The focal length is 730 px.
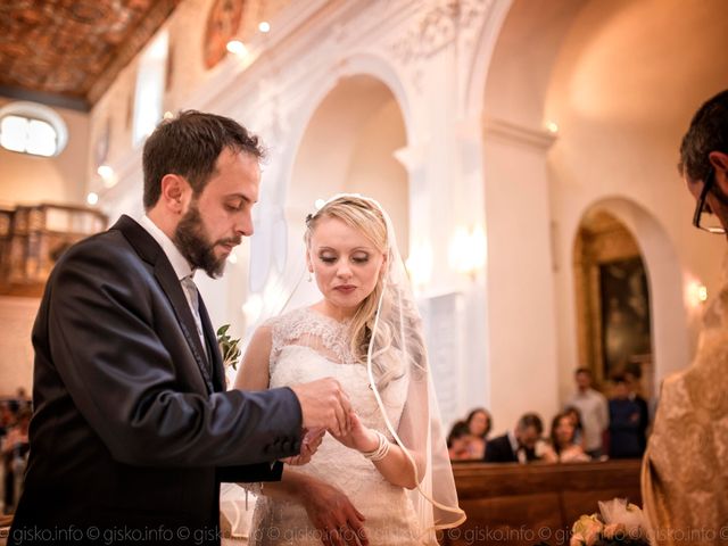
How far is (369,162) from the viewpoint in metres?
11.4

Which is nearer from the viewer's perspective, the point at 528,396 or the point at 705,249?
the point at 528,396

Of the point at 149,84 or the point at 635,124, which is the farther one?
the point at 149,84

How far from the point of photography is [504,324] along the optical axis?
23.0 feet

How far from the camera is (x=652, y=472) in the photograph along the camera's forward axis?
64.5 inches

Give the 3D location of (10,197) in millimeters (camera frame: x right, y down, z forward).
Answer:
(-1769, -379, 3654)

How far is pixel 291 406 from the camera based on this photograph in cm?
175

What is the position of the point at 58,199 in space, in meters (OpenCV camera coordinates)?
(-3.00, -0.72, 7.16)

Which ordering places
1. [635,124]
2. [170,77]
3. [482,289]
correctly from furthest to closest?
[170,77] > [635,124] > [482,289]

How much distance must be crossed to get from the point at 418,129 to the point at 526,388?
9.75 ft

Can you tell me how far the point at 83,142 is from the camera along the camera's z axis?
17.8 metres

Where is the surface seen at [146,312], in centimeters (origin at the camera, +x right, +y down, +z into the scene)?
(-52, 9, 173)

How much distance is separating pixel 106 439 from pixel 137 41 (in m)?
16.6

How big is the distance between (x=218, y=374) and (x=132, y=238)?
0.46 metres

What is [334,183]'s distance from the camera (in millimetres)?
10242

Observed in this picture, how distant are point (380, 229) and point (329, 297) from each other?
289mm

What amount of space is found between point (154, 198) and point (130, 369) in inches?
23.1

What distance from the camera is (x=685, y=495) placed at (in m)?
1.57

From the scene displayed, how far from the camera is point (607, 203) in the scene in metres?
12.2

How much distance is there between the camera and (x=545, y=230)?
7637 millimetres

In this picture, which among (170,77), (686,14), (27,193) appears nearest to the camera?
(27,193)

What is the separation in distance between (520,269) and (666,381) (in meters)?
5.72

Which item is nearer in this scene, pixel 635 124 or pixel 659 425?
pixel 659 425
